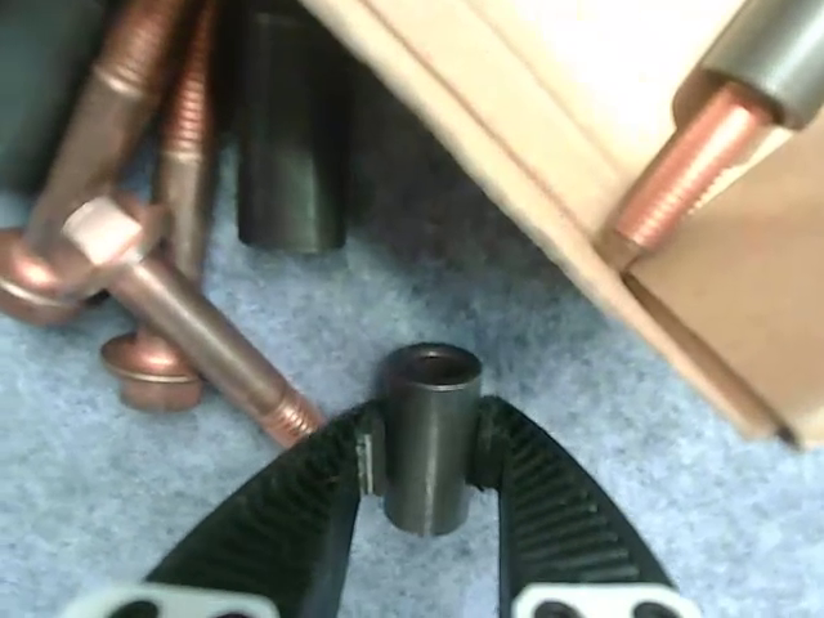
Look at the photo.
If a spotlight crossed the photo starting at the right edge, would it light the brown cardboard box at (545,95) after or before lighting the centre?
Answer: before
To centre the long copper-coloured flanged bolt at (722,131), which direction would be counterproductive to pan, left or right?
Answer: left
